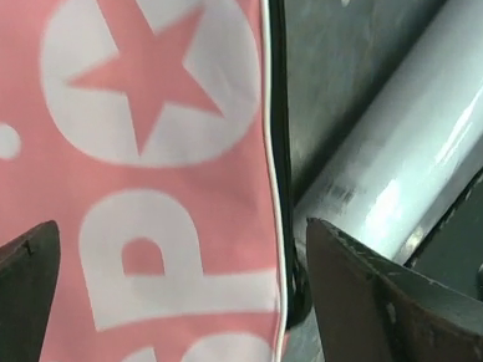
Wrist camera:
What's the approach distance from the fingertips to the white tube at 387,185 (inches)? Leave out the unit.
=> 3.4
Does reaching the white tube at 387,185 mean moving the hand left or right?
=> right
